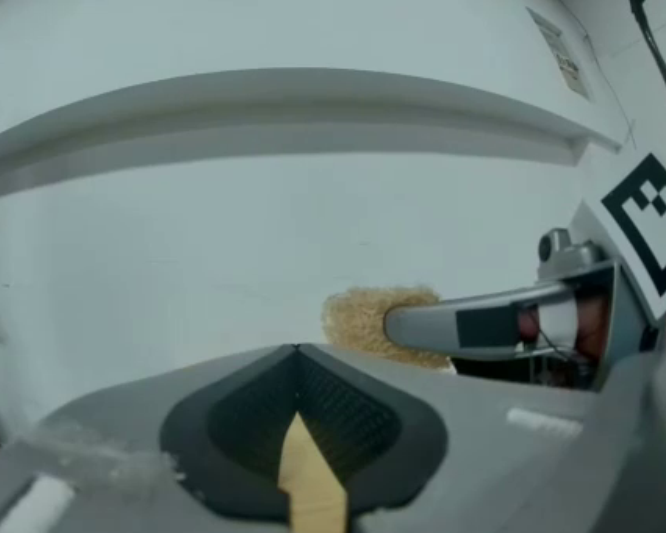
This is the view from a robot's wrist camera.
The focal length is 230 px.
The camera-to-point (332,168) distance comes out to 58.8 cm.
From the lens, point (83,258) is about 44.6 cm away.
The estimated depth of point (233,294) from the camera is 56.6 cm.
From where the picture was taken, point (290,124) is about 54.8 cm away.
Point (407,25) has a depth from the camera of 45.5 cm.
